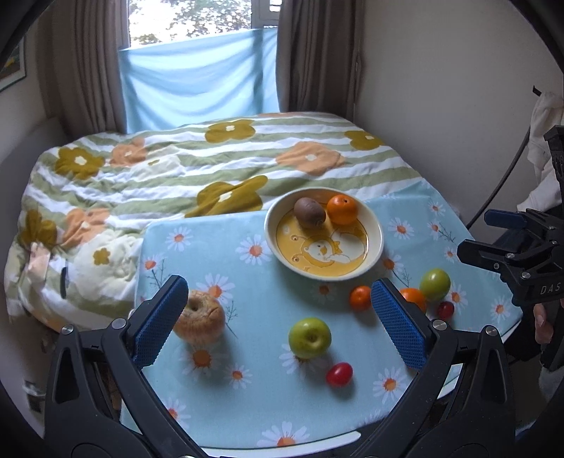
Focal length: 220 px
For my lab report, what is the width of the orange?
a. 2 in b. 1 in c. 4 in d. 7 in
a
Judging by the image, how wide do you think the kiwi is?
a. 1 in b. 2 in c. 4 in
b
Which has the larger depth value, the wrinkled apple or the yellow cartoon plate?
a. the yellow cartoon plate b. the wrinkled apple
a
